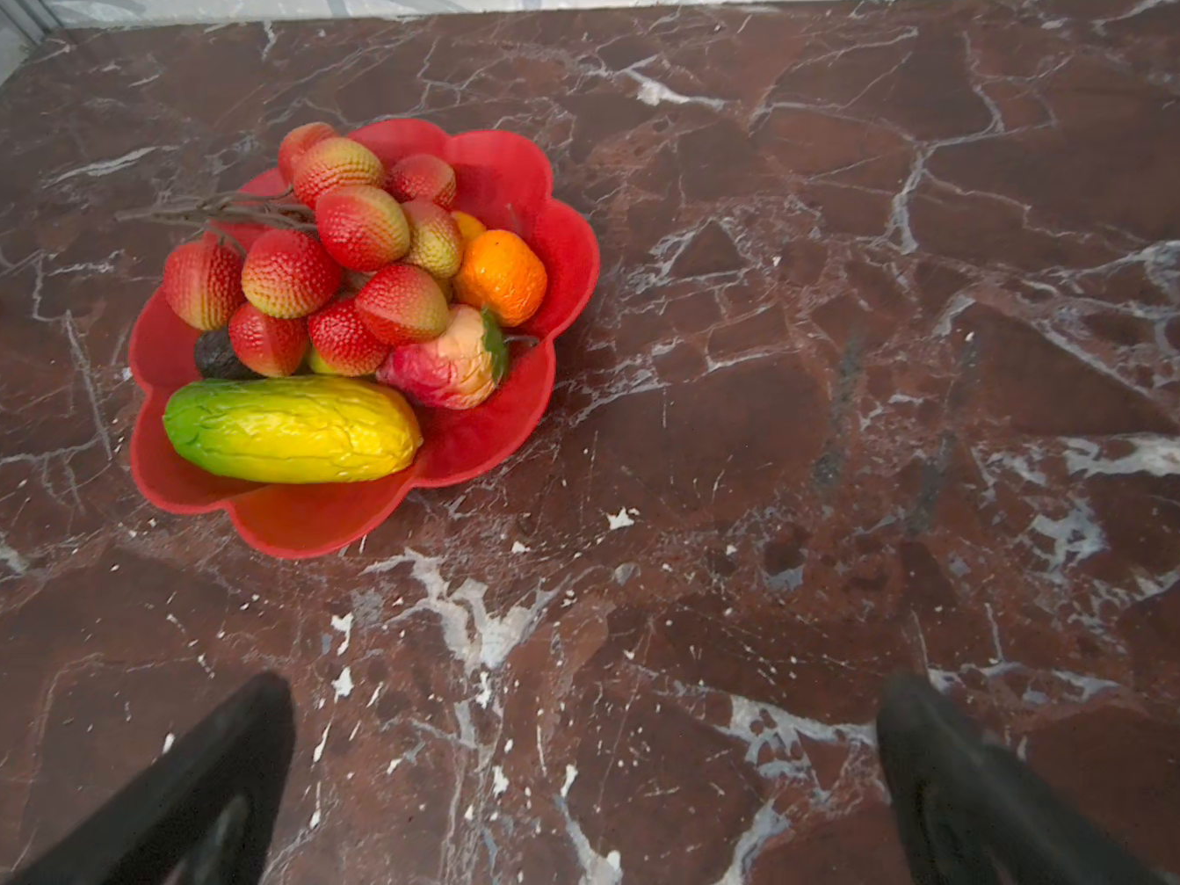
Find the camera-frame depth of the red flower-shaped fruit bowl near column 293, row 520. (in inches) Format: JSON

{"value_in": 10.7}

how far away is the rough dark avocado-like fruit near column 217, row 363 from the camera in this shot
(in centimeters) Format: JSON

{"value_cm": 31.1}

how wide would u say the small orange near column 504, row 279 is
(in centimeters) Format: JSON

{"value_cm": 4.6}

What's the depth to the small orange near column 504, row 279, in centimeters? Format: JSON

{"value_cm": 30.4}

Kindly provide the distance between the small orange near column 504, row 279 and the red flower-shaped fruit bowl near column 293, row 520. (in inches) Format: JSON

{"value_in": 5.7}

